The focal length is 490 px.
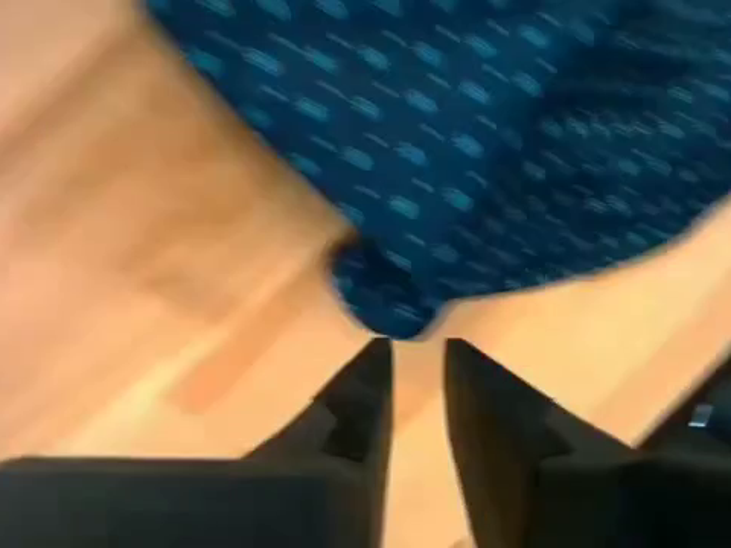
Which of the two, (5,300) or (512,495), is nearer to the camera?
(512,495)

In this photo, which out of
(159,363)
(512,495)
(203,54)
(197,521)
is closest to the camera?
(197,521)

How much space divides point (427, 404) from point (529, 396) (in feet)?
0.499

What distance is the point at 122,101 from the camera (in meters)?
0.141

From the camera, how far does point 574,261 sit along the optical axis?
0.657ft

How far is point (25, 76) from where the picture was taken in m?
0.132

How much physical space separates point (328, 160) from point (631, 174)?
12.4cm

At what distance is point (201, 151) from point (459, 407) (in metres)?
0.112

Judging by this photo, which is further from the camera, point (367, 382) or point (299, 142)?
point (299, 142)

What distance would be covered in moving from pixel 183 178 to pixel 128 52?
0.122 ft

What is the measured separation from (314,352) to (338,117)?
0.290 feet

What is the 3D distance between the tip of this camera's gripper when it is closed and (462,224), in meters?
0.088

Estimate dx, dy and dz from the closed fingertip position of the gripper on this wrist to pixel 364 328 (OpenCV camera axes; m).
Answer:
(-0.013, 0.000, 0.078)

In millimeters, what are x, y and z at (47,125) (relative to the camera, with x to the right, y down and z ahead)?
(-87, -41, 137)

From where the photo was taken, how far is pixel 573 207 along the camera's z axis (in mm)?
196

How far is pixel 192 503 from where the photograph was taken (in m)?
0.035

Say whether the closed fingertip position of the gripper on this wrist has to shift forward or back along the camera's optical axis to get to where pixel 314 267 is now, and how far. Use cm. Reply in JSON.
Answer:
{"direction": "forward", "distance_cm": 7.1}

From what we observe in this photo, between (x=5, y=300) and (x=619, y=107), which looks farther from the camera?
(x=619, y=107)

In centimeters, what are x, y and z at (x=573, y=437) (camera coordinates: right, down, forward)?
(2.7, 2.1, 6.3)

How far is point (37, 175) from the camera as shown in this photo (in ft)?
0.462

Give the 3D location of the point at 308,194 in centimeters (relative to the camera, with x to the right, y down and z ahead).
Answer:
(-1.9, -2.7, 17.0)

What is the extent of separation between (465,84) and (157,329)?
0.439 feet

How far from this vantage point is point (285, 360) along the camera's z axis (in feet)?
0.622

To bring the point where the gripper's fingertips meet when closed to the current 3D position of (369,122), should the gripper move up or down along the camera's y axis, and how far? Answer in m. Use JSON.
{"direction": "up", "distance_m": 0.069}

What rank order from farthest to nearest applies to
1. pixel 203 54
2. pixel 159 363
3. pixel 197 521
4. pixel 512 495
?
pixel 159 363
pixel 203 54
pixel 512 495
pixel 197 521

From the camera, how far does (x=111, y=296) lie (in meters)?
0.160

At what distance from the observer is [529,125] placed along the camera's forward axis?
181 millimetres
